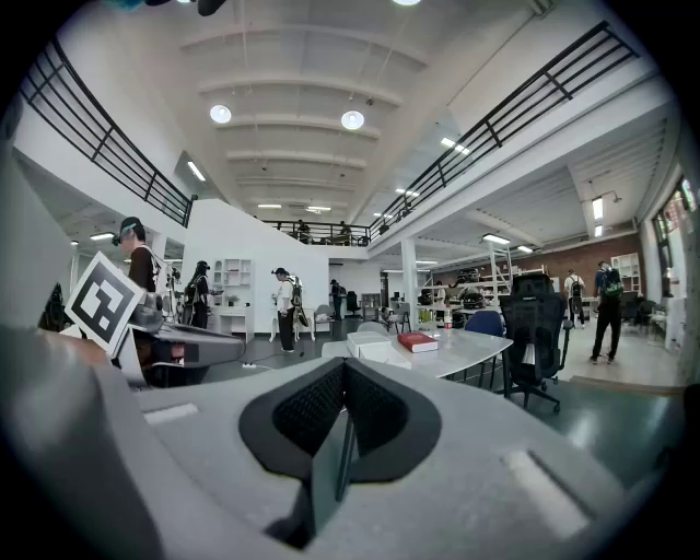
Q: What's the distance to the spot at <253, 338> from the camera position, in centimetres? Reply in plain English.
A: Measured from the camera, the spot at <253, 338> is 345.5 cm away.
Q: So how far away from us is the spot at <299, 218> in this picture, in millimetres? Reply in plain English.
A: The depth of the spot at <299, 218> is 8336 mm.
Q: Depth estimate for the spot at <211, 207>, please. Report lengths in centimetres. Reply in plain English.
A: The spot at <211, 207> is at a depth of 353.5 cm.
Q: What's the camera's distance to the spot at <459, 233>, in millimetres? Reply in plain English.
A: Seen from the camera, the spot at <459, 233> lies at a depth of 3966 mm.
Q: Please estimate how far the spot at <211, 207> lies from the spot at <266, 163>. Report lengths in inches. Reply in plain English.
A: The spot at <211, 207> and the spot at <266, 163> are 123.3 in apart.
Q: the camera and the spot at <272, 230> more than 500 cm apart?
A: no
